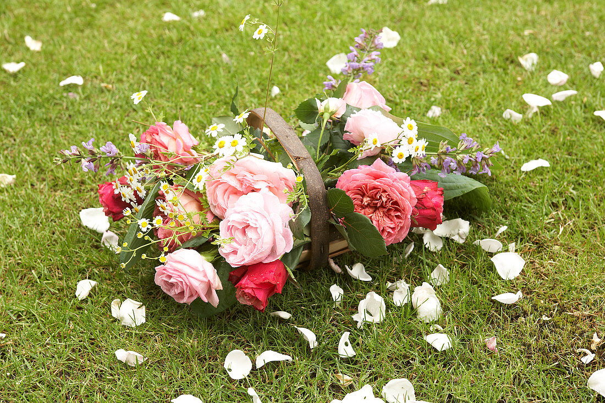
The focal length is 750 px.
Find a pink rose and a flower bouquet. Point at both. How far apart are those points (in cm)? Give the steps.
Pink rose: at (246, 181), depth: about 81.0 cm
Flower bouquet: at (279, 188), depth: about 81.8 cm
Difference across the image: about 3.7 cm
Depth difference = 81.8 - 81.0 = 0.8 cm
Distance = sqrt(difference across the image^2 + depth difference^2) = sqrt(3.7^2 + 0.8^2) = 3.8 cm
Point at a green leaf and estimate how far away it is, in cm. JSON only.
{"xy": [134, 228], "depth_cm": 86.0}
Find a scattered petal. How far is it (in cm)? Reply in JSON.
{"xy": [370, 310], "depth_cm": 87.2}
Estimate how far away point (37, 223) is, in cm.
101.6
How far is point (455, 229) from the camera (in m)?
0.956
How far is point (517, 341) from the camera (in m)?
0.844
